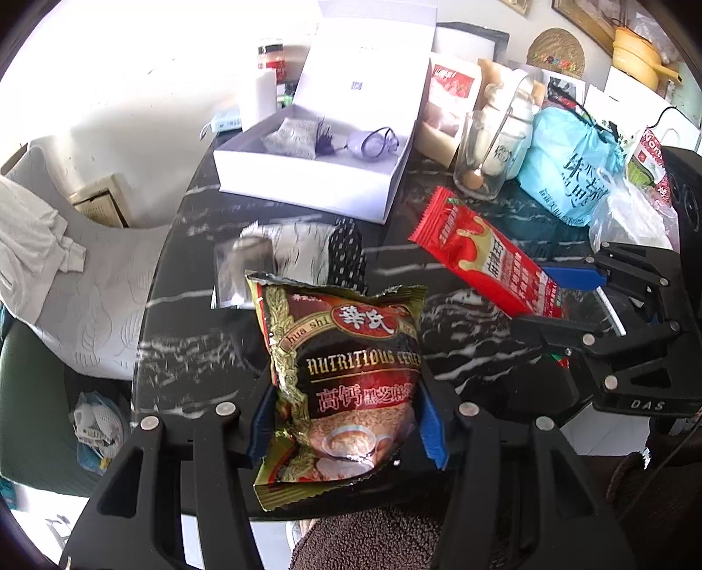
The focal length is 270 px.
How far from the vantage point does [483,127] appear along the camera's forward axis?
27.7cm

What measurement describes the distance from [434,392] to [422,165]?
1.256 feet

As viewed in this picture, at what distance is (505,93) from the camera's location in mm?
267

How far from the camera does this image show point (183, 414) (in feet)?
0.518

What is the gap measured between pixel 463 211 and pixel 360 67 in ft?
1.310

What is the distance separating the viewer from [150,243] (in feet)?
2.101

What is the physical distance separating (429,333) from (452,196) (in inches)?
4.39

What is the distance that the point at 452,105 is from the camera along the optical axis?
32.1 cm

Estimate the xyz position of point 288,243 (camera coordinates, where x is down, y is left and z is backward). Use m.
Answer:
(-0.031, 0.046, -0.206)

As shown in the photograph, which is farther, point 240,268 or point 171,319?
point 171,319

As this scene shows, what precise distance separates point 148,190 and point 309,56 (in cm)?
65.1

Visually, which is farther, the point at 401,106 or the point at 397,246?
the point at 401,106

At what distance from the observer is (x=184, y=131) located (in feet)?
1.839

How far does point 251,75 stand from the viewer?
1.104 feet

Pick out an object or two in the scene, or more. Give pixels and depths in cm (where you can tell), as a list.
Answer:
- black dotted cloth (348, 258): 23.0 cm
- clear wrapper (246, 267)
- brown cereal sachet (346, 376): 8.6 cm
- patterned white packet (298, 245): 20.5 cm

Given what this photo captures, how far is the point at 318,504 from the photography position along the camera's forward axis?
0.132m

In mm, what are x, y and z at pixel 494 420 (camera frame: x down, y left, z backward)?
(44, -47, -69)

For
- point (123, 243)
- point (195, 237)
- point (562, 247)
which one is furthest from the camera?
point (123, 243)
